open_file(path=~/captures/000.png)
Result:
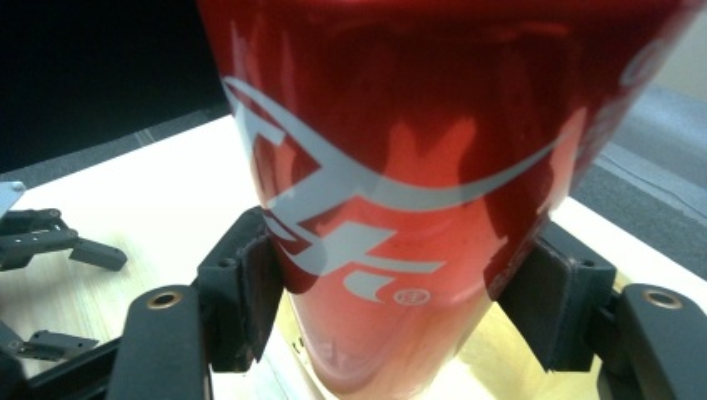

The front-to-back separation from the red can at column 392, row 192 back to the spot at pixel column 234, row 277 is 2.3cm.
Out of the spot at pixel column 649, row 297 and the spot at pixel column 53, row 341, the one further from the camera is the spot at pixel column 53, row 341.
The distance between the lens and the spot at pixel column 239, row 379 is 27.1cm.
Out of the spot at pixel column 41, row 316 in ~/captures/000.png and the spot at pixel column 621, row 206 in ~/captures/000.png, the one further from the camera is the spot at pixel column 621, row 206 in ~/captures/000.png.
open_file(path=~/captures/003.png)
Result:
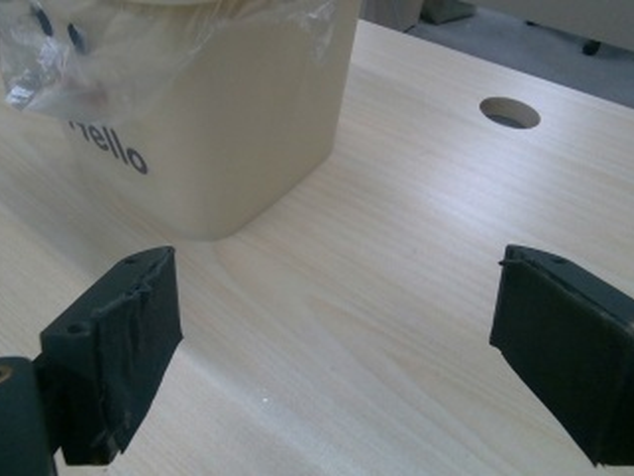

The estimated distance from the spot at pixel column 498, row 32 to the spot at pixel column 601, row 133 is 207.9cm.
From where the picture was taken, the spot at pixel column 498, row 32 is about 211.8cm away.
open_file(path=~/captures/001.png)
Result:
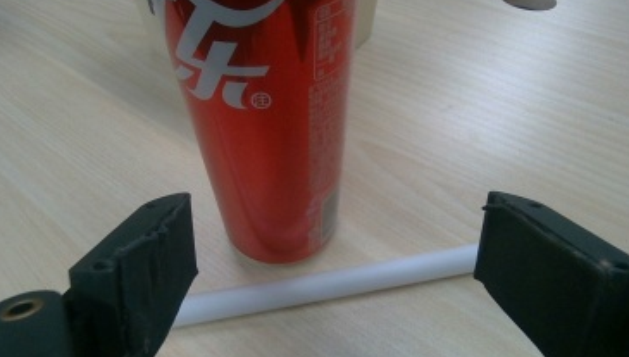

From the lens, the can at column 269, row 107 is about 10.5cm away.
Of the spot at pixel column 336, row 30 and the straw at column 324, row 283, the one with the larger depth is the straw at column 324, row 283.
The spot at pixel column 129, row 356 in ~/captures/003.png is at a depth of 7.2cm.
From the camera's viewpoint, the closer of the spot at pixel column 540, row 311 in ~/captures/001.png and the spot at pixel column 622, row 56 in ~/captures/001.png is the spot at pixel column 540, row 311 in ~/captures/001.png.
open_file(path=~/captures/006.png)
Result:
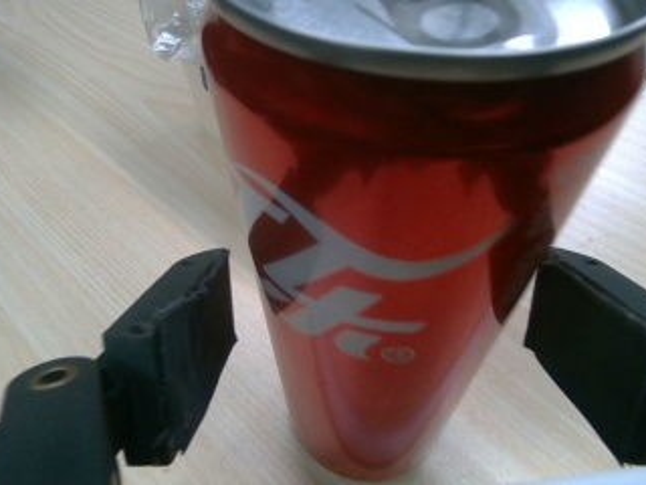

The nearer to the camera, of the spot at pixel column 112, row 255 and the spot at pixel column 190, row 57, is the spot at pixel column 190, row 57.
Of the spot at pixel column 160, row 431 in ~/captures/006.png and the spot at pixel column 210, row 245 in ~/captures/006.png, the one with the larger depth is the spot at pixel column 210, row 245 in ~/captures/006.png.
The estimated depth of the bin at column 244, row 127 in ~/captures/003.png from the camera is 20.4cm.
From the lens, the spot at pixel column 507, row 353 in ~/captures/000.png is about 27.7cm away.
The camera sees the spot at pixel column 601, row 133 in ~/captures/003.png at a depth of 36.2cm.
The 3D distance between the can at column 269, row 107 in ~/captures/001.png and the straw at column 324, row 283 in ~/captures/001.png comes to 9.2cm.
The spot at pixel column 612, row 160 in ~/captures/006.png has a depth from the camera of 25.2cm.
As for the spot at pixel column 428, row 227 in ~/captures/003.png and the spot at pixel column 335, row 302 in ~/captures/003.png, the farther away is the spot at pixel column 428, row 227 in ~/captures/003.png.
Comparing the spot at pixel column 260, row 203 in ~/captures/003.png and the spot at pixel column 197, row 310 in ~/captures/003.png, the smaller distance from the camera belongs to the spot at pixel column 197, row 310 in ~/captures/003.png.
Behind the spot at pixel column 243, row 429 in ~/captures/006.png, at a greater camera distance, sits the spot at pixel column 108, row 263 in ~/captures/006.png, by 5.0cm.
